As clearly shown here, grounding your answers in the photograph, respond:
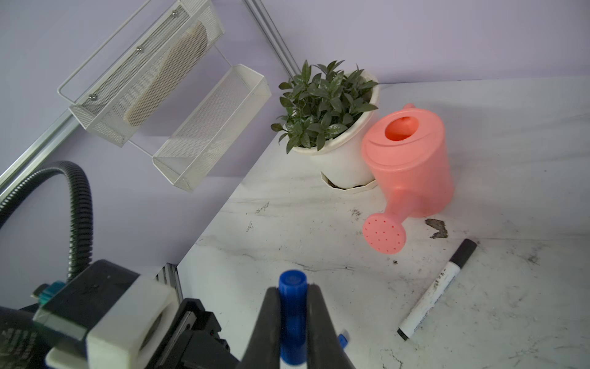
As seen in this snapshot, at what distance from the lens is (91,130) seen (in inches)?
14.18

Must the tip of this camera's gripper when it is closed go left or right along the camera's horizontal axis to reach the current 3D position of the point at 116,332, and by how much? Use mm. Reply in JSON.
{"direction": "left", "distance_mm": 75}

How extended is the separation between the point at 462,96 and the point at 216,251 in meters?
0.630

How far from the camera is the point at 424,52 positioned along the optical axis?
40.1cm

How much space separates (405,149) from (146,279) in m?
0.262

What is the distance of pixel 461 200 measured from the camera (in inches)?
11.41

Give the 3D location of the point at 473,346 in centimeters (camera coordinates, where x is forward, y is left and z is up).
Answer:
(21.5, -18.9, -16.3)

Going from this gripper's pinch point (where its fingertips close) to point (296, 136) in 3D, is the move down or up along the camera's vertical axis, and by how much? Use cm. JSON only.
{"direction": "up", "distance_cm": 10.6}

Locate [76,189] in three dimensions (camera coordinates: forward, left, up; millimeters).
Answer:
(123, 128, -6)

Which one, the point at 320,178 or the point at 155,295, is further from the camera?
the point at 320,178

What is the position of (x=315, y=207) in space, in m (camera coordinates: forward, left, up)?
(0.438, -0.050, -0.056)

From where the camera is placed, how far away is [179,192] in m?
0.622

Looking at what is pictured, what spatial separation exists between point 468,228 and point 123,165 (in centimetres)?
71.2

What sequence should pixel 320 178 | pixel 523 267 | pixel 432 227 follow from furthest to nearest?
pixel 320 178, pixel 432 227, pixel 523 267

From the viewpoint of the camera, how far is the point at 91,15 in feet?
1.397

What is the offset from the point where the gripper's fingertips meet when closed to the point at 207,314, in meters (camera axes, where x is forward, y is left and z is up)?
(0.090, 0.074, -0.063)

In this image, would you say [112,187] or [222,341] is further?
[112,187]

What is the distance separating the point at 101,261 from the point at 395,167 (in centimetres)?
26.4

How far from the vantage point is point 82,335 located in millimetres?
87

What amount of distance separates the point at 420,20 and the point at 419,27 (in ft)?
0.037

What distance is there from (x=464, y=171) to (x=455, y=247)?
111 millimetres

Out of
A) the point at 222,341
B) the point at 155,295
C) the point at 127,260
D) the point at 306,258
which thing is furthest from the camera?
the point at 127,260

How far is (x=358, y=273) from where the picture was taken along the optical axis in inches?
12.49

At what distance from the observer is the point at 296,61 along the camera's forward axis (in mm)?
686

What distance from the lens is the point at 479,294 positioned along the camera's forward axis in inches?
9.11

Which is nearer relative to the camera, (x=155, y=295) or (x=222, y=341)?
(x=155, y=295)

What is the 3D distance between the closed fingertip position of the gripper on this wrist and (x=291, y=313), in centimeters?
1.4
